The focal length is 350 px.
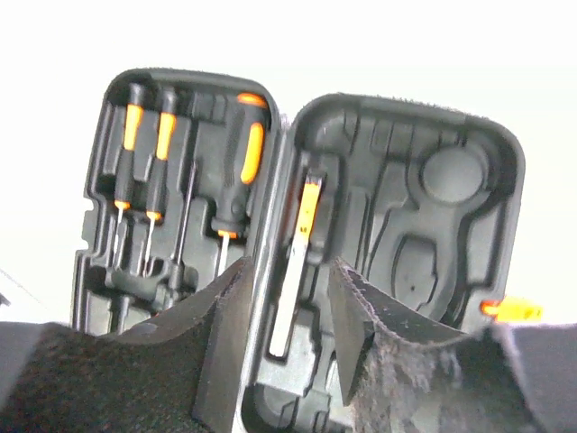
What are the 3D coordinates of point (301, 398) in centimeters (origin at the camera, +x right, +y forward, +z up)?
(0.7, 24.8, -12.5)

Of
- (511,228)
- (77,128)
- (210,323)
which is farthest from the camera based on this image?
(77,128)

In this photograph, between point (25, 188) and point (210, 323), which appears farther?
point (25, 188)

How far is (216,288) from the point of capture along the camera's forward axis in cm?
10.4

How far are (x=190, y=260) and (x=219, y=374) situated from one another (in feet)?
0.63

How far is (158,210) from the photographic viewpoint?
0.882 feet

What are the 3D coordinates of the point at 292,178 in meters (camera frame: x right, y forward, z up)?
(0.001, 0.235, 0.028)

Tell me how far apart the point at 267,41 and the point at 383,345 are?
0.860ft

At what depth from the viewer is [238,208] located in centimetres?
25.5

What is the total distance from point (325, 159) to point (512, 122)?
12.5 centimetres

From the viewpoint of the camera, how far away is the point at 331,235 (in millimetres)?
239

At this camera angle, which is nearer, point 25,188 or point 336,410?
point 336,410

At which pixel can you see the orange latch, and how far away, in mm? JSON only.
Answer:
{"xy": [509, 309], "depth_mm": 210}

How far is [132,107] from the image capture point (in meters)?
0.26

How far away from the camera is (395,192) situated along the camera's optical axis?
23.6cm

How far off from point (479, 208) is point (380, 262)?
0.231 ft

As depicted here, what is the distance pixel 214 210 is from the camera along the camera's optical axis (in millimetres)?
262

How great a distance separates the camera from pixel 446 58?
23.7cm
